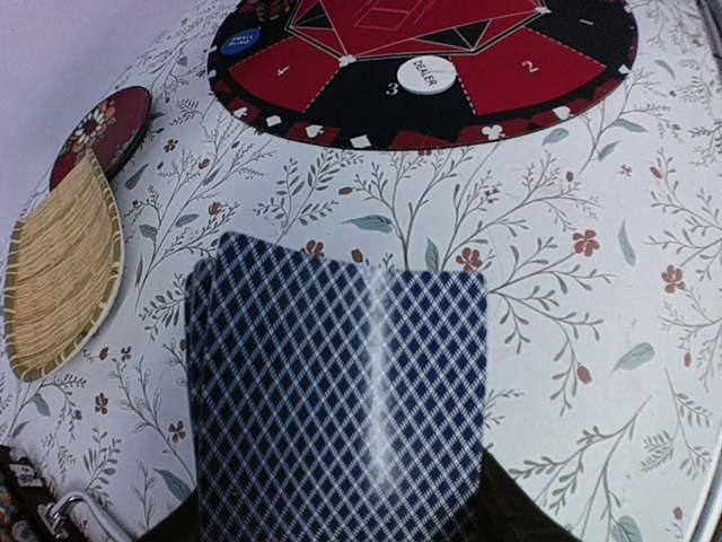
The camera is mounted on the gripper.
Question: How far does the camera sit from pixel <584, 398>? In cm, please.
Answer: 16.9 cm

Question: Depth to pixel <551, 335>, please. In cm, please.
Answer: 18.6 cm

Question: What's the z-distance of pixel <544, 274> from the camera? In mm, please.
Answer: 200 mm

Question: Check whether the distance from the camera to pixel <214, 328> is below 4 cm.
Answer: no

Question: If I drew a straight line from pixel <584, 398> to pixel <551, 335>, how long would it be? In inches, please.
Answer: 1.5 in

